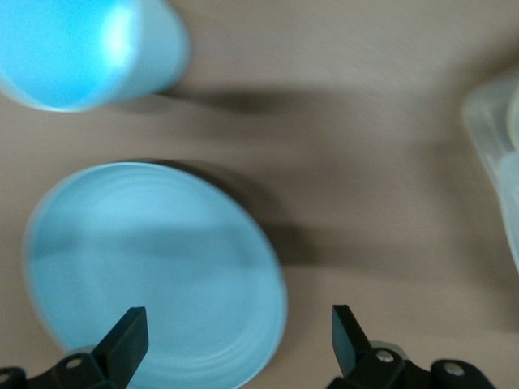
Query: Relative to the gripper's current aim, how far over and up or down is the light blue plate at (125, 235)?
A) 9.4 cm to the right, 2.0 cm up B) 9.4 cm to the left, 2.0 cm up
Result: B
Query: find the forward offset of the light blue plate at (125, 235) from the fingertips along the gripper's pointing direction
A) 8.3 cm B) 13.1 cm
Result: A
